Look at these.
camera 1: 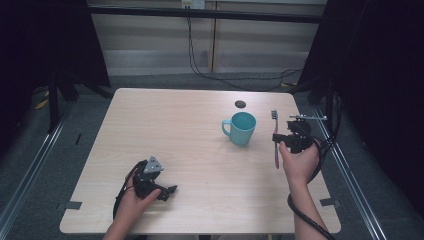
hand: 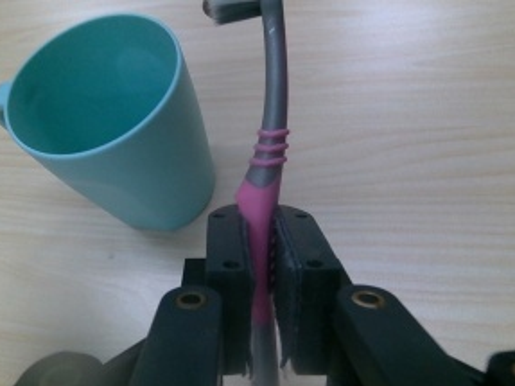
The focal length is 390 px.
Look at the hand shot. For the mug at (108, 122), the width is 0.07 m.
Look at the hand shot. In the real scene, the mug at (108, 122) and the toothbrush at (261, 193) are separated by 0.18 m, point to point.
